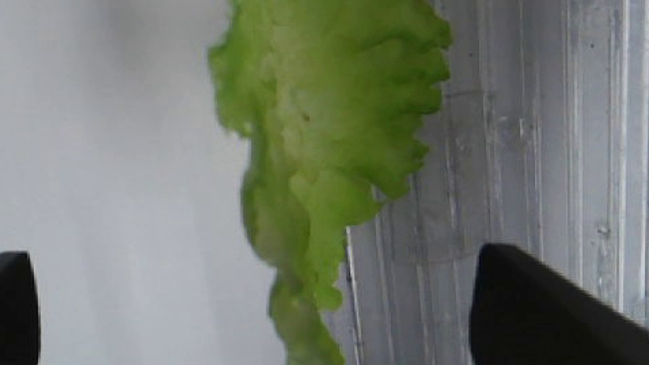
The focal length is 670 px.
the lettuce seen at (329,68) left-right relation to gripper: Right
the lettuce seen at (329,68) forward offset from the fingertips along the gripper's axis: 62 millimetres
